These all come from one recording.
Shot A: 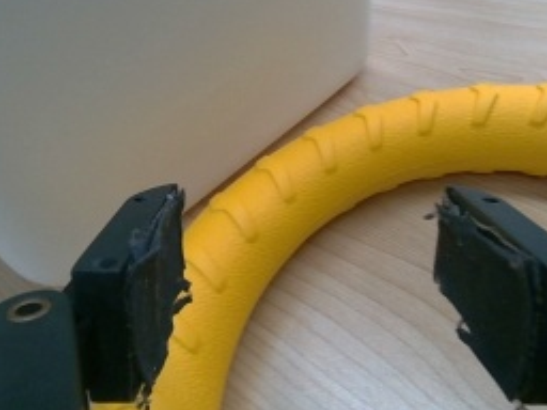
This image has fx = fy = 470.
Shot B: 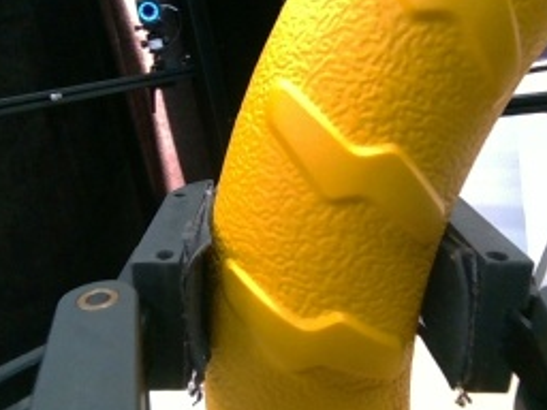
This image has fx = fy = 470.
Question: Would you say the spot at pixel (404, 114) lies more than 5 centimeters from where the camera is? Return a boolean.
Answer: True

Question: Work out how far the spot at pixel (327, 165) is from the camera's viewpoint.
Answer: 7 centimeters or so.

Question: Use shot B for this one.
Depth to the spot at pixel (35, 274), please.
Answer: It's about 126 centimeters away.

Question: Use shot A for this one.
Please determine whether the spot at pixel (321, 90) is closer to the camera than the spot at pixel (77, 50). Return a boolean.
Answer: False

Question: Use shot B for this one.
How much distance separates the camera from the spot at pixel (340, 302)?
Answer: Looks like 7 centimeters.

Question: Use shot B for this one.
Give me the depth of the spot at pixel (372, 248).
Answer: The spot at pixel (372, 248) sits about 7 centimeters away.

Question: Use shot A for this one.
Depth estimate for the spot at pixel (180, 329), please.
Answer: Roughly 15 centimeters from the viewpoint.

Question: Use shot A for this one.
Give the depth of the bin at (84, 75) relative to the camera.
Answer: It's roughly 16 centimeters from the lens.

